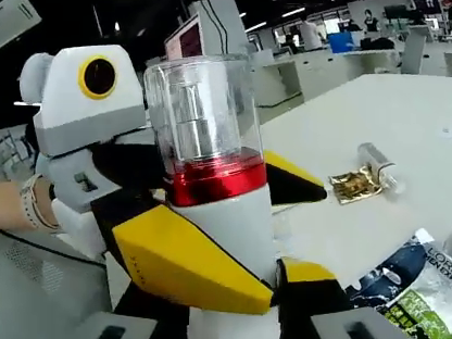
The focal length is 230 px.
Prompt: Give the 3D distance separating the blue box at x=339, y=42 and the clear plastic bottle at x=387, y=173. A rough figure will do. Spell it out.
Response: one hundred two inches

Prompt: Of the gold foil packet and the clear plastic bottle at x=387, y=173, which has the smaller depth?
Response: the clear plastic bottle

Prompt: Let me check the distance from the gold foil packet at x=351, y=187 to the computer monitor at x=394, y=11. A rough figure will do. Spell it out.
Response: two hundred seven inches

